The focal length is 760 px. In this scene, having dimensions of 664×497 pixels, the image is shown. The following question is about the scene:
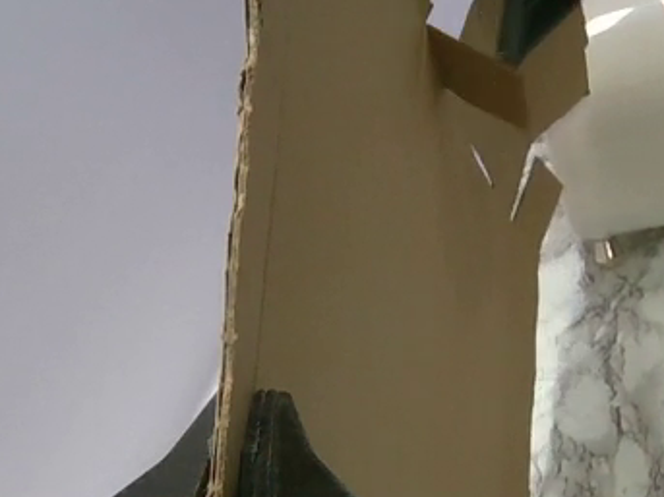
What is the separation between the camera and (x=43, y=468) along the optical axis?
25.75 inches

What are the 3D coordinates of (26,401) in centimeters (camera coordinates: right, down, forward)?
(-27.0, 13.4, 64.3)

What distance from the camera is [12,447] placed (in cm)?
62.9

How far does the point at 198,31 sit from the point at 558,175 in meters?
0.44

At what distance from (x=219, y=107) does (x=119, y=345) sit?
1.016ft

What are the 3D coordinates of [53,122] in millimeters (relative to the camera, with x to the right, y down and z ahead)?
(-254, -114, 686)

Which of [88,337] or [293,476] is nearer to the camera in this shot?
[293,476]

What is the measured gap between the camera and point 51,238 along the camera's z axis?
2.226 ft

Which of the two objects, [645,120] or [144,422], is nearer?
[645,120]

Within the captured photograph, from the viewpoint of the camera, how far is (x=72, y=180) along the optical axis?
70.2cm

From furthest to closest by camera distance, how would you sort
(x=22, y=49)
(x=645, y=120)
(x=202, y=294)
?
(x=202, y=294) > (x=22, y=49) > (x=645, y=120)

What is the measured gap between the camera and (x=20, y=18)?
662 mm

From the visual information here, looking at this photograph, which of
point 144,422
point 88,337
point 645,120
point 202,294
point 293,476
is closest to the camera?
point 293,476

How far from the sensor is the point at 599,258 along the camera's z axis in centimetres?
75.5

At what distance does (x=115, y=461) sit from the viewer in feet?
2.38

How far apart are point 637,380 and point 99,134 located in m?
0.54

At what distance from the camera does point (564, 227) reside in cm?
81.7

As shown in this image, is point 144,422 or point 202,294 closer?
point 144,422

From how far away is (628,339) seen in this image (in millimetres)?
678

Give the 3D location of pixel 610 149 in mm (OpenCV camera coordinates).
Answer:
(224, -78, 634)

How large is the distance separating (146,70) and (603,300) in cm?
50.8

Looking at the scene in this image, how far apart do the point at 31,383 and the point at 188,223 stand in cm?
26.0

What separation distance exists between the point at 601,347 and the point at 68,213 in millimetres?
498
